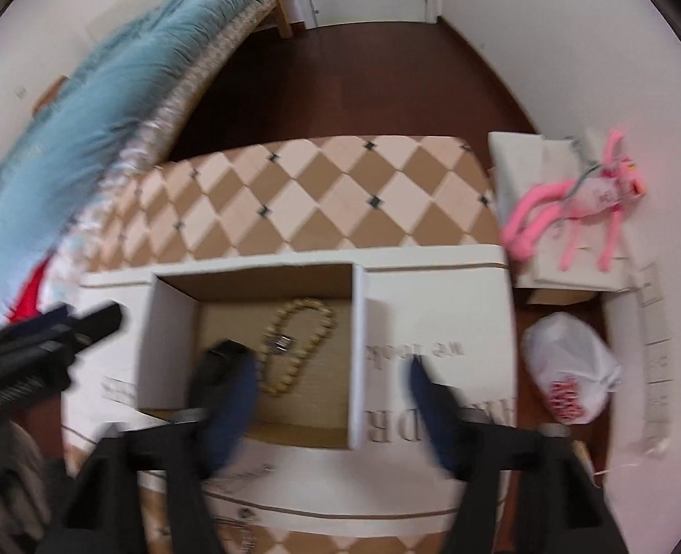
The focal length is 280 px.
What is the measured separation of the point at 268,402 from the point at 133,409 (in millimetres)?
179

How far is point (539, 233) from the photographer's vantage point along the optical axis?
1.580 feet

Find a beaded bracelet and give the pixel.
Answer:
(296, 340)

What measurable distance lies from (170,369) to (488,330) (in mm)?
290

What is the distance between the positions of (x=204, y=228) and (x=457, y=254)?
0.278 meters

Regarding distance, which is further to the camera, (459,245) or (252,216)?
(252,216)

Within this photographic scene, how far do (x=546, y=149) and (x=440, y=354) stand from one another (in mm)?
699

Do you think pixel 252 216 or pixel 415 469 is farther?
pixel 252 216

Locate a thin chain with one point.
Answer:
[248,475]

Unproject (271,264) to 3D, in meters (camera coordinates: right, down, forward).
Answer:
(-0.048, -0.009, 0.195)

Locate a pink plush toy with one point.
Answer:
[582, 203]

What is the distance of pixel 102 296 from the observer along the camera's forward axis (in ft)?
0.974

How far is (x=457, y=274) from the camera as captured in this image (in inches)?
9.76

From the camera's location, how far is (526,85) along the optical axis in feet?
2.395

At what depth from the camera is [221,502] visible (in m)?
0.192

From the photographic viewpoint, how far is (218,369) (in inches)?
7.64

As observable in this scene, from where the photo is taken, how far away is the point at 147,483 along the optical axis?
19.8 cm

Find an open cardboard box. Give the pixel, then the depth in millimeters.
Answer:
[358, 331], 170 millimeters

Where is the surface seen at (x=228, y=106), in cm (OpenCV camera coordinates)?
(-54.4, -84.2, 114.1)

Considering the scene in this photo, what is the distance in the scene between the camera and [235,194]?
1.039 ft

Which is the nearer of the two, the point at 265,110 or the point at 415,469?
the point at 415,469
